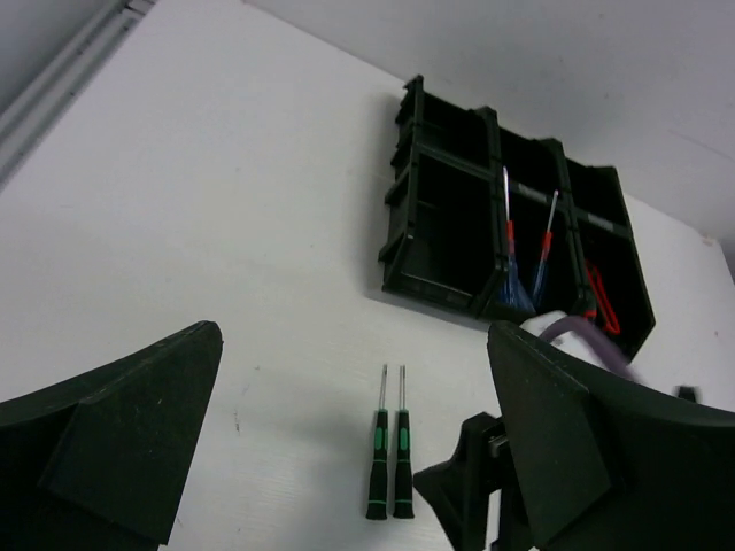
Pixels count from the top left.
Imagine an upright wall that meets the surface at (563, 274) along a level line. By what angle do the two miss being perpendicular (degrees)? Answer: 84
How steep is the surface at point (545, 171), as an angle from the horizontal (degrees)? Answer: 79
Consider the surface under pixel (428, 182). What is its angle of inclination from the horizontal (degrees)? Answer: 87
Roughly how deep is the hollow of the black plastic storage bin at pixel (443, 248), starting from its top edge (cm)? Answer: 7.3
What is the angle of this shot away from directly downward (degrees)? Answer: 37
